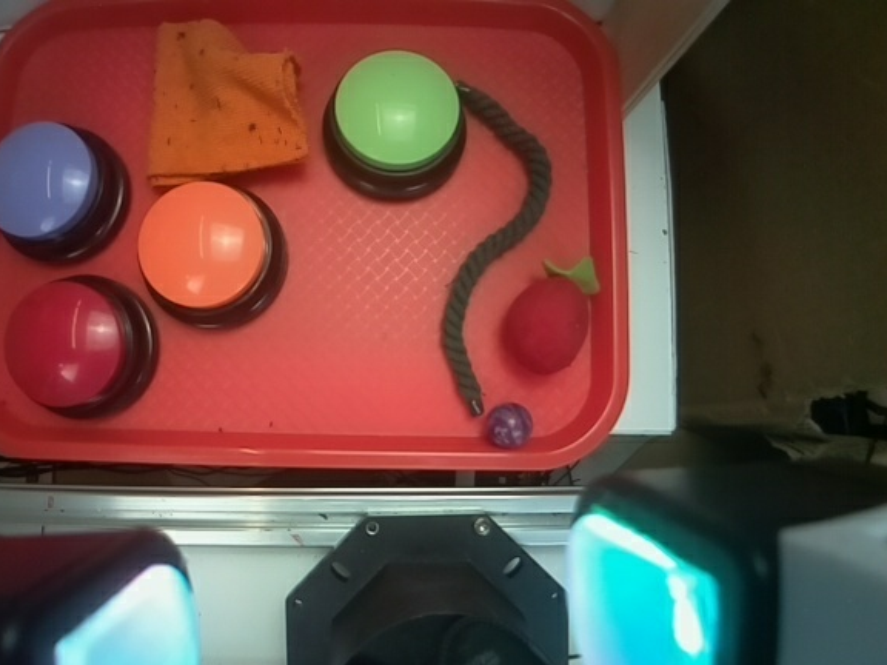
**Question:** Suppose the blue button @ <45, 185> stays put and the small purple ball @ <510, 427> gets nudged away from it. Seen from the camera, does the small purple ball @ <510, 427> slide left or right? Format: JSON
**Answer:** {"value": "right"}

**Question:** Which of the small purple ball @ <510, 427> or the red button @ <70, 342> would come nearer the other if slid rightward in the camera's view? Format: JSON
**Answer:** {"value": "the red button"}

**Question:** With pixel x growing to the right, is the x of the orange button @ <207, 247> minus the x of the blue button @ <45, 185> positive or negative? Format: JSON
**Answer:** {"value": "positive"}

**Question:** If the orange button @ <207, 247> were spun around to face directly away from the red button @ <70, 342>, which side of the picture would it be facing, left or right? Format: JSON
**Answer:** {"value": "right"}

